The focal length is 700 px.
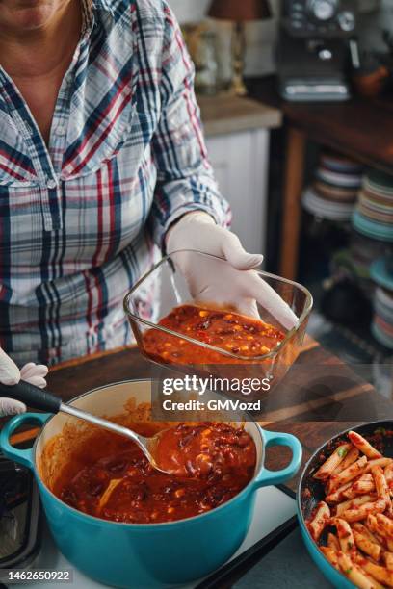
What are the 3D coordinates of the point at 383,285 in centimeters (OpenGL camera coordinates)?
(65, 3, -243)

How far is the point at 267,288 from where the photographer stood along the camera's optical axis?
3.65 ft

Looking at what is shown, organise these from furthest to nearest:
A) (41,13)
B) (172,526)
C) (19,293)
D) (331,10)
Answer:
(331,10), (19,293), (41,13), (172,526)

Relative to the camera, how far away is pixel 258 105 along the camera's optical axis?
2.64m

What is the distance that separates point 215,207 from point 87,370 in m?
0.46

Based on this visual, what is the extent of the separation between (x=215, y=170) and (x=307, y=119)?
379 millimetres

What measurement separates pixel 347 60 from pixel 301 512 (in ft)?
7.96

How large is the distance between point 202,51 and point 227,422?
213 cm

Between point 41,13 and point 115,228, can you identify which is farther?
point 115,228

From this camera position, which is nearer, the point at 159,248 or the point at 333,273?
the point at 159,248

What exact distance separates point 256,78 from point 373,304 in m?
1.10

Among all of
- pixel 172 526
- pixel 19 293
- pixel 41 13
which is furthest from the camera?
pixel 19 293

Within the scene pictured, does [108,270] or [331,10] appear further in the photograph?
[331,10]

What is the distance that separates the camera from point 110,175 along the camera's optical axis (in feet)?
4.38

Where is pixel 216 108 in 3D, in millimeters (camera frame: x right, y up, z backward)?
(73, 692, -2611)

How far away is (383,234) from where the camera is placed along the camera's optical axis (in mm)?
2453

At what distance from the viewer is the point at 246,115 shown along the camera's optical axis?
2510 mm

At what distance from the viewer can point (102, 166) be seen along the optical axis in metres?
1.33

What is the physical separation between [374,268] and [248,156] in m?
0.62

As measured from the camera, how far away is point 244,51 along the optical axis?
2.89 metres

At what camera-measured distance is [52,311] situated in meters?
1.39

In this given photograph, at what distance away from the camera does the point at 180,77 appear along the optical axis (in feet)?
4.61

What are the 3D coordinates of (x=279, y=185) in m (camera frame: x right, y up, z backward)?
(0.34, 0.45, -2.91)
